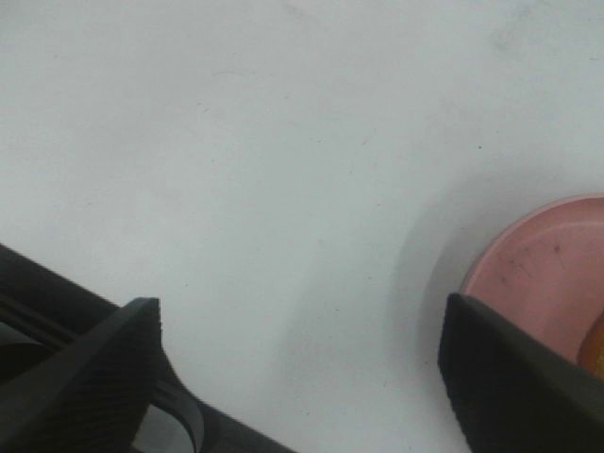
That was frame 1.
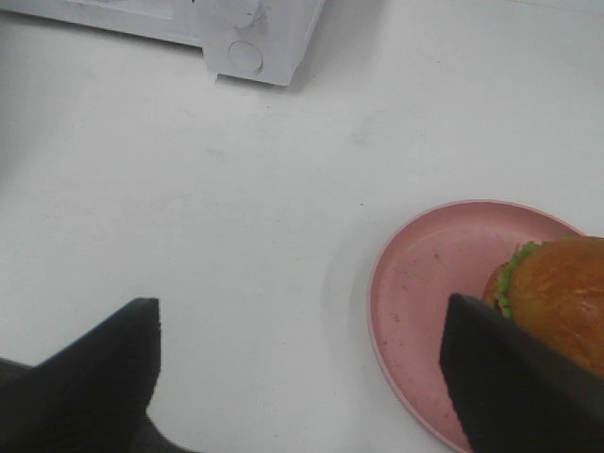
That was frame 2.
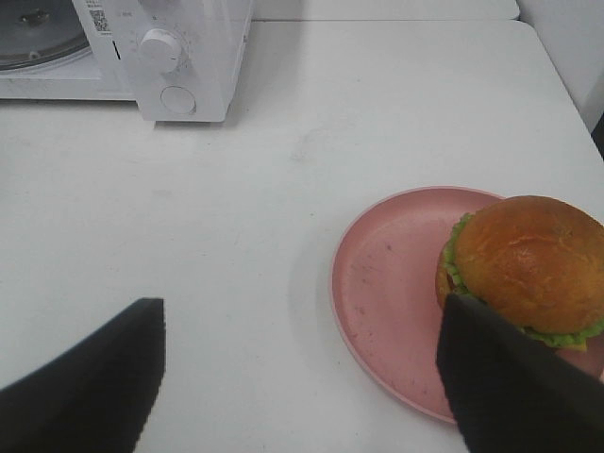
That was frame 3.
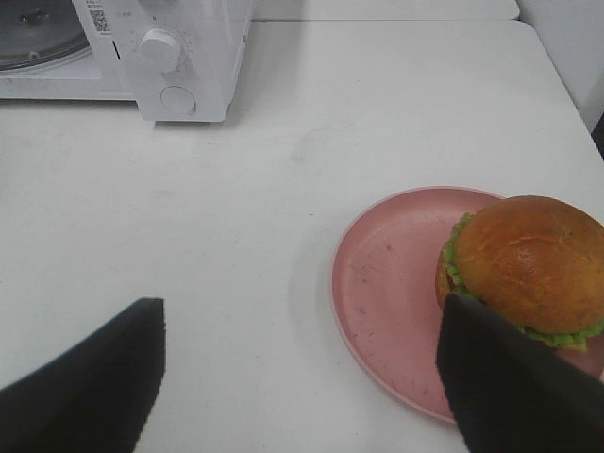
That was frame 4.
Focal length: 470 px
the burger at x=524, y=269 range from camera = 30 cm
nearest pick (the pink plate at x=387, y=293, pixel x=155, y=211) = the pink plate at x=387, y=293
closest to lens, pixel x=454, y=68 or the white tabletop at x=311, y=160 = the white tabletop at x=311, y=160
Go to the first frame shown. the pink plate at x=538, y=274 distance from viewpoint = 30 cm
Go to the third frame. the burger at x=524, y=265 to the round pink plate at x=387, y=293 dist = 12 cm
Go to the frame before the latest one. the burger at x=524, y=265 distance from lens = 30 cm
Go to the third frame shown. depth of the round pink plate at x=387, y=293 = 39 cm
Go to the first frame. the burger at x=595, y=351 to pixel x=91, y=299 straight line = 29 cm
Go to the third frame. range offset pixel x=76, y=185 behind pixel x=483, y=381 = 39 cm
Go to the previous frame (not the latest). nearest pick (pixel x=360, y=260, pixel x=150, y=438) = pixel x=150, y=438
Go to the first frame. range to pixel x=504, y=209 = 31 cm
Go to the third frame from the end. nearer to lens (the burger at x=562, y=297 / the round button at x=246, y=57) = the burger
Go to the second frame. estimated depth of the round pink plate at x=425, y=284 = 38 cm
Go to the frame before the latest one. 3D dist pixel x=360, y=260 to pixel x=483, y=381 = 31 cm
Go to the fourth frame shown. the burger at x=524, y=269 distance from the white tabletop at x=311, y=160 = 26 cm
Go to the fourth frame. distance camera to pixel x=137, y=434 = 10 cm
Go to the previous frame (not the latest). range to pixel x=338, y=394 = 35 cm
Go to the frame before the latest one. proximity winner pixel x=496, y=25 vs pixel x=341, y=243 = pixel x=341, y=243
